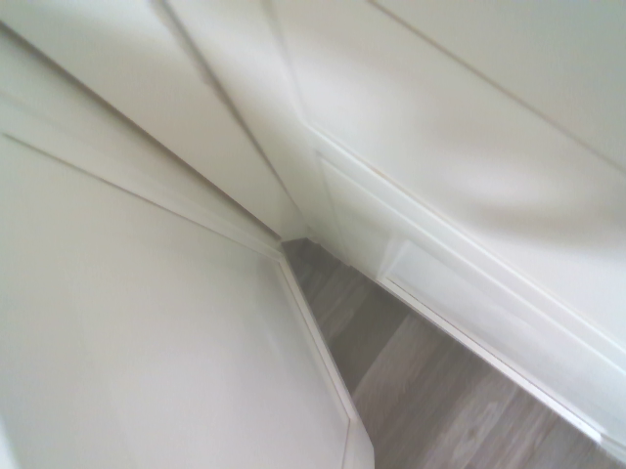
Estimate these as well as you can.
- what is distance of pixel (546, 264) to the camera
Answer in centimeters. Format: JSON
- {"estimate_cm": 19.0}
- what is distance of pixel (307, 126) to the camera
Answer in centimeters. Format: JSON
- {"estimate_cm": 23.7}
- what is distance of pixel (111, 187) to the camera
Answer in centimeters. Format: JSON
- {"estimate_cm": 28.0}
- what is distance of pixel (343, 339) to the camera
Answer in centimeters. Format: JSON
- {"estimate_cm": 91.0}
- what is distance of pixel (1, 362) to the camera
Answer in centimeters. Format: JSON
- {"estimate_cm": 14.5}
- what is distance of pixel (47, 163) to the camera
Answer in centimeters. Format: JSON
- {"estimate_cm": 22.3}
